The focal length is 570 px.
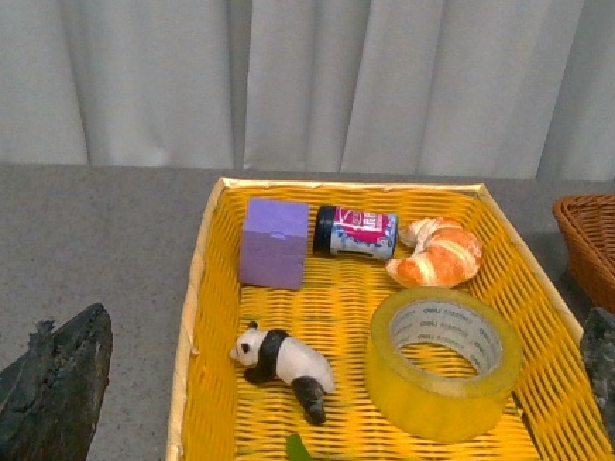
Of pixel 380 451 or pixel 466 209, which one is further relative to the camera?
pixel 466 209

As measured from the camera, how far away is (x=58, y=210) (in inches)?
24.35

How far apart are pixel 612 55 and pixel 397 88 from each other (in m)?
0.273

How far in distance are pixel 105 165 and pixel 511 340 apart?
53.2 cm

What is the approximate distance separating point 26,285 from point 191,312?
0.696 feet

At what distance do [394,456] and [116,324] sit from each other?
0.828 ft

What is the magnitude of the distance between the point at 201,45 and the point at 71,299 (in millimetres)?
313

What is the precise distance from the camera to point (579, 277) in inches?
22.05

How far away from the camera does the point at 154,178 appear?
27.32 inches

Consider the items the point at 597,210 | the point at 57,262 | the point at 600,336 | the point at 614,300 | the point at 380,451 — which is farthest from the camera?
the point at 597,210

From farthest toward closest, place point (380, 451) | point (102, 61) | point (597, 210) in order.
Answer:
point (102, 61)
point (597, 210)
point (380, 451)

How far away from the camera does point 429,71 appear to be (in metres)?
0.660

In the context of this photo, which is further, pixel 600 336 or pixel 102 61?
pixel 102 61

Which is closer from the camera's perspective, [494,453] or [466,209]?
[494,453]

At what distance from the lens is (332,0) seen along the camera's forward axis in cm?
62.0

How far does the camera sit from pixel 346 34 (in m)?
0.644

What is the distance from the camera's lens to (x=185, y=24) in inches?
24.14

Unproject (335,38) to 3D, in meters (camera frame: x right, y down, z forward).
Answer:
(0.031, -0.220, 0.644)

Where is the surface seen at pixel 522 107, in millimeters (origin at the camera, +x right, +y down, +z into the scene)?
(267, -152, 703)

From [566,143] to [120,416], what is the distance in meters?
0.654

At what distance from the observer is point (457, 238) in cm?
52.1

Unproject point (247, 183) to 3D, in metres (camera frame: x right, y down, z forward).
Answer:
(-0.062, -0.048, 0.578)

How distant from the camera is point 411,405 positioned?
0.391 metres
